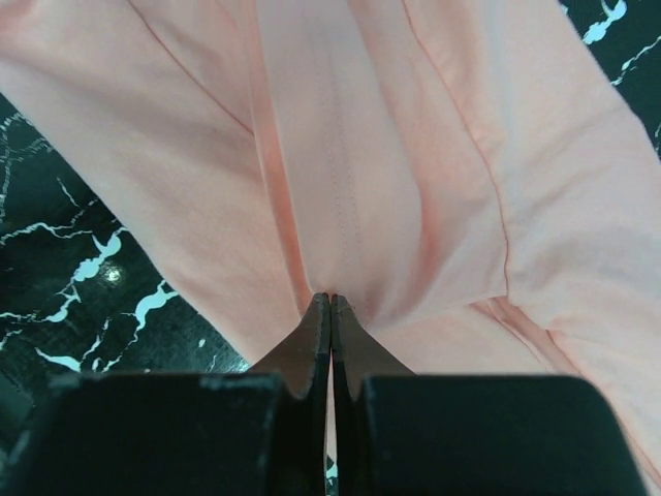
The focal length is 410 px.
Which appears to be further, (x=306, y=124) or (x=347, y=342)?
(x=306, y=124)

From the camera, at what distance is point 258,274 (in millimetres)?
189

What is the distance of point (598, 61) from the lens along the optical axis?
0.672 ft

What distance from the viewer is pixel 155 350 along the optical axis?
0.196m

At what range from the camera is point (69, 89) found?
0.173m

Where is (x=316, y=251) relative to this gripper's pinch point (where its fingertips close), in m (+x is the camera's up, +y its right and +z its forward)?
(0.020, -0.006, 0.033)

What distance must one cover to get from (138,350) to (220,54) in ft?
0.480

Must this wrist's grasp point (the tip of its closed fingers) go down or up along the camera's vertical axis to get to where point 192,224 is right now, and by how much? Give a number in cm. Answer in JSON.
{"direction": "up", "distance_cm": 3.2}

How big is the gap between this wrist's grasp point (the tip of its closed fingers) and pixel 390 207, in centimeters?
5.8

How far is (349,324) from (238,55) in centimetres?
14.3

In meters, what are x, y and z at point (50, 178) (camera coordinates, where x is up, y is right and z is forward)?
(0.035, -0.135, 0.190)

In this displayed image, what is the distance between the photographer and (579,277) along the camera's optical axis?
19.0 centimetres

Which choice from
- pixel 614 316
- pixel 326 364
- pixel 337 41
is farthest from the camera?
pixel 614 316

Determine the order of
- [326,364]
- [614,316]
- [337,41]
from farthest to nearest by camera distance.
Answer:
1. [614,316]
2. [337,41]
3. [326,364]

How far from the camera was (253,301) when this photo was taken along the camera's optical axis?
0.621ft

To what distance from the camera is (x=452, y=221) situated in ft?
0.609

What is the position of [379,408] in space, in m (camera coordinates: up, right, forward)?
(-0.013, 0.004, 0.033)

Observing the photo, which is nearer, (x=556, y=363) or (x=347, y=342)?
(x=347, y=342)

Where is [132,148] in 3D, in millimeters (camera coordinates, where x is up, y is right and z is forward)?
(46, -89, 176)

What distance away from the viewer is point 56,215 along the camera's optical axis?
190mm

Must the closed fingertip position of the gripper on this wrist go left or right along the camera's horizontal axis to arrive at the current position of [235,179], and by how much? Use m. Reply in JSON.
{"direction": "left", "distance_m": 0.043}

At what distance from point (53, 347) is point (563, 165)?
10.27 inches

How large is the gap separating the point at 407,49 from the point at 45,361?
227 mm

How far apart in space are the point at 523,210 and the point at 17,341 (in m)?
0.249

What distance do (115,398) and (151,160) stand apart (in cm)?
16.6

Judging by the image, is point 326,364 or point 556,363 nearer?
point 326,364

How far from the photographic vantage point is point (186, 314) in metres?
0.197
